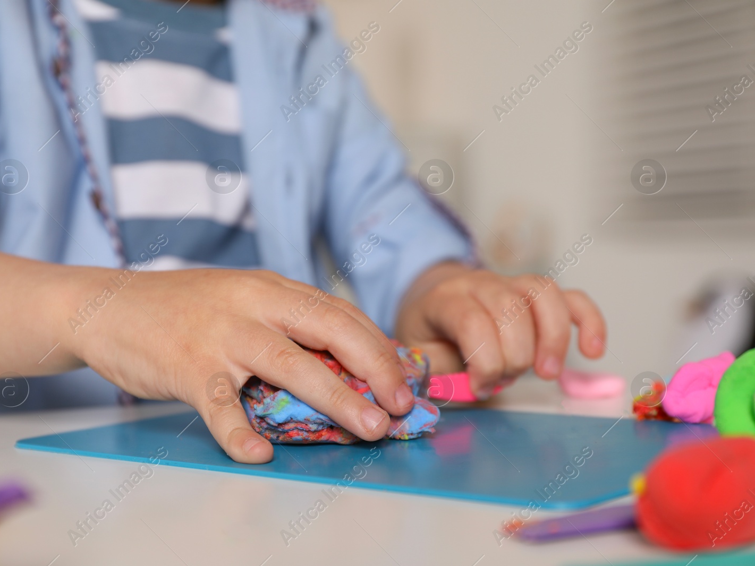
Along whichever side is longest, how long is the multicolored play dough lump in millimeters? Format: JSON
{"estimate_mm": 64}
